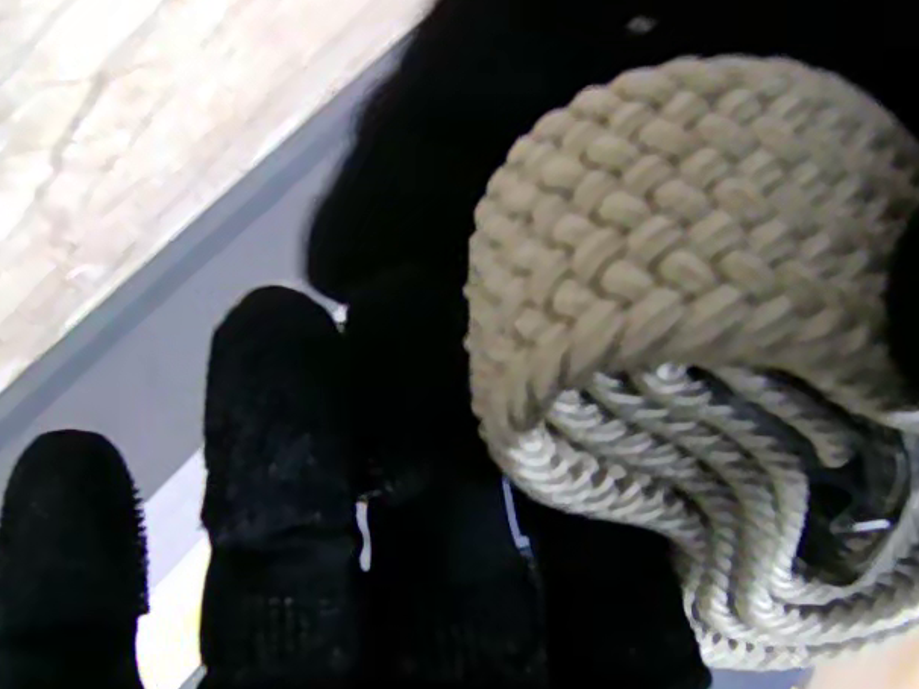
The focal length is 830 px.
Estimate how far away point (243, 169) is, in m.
0.42
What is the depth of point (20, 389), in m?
0.39
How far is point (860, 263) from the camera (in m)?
0.08
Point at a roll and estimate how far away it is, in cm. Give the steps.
Position in the image: (692, 251)
Edges: (471, 378), (889, 353)
Apparent span = √((889 − 471)² + (378 − 353)²) = 419 px
True span ≈ 4.1 cm
Distance = focal length × true span ÷ apparent span = 830 × 4.1 ÷ 419 = 8.1 cm
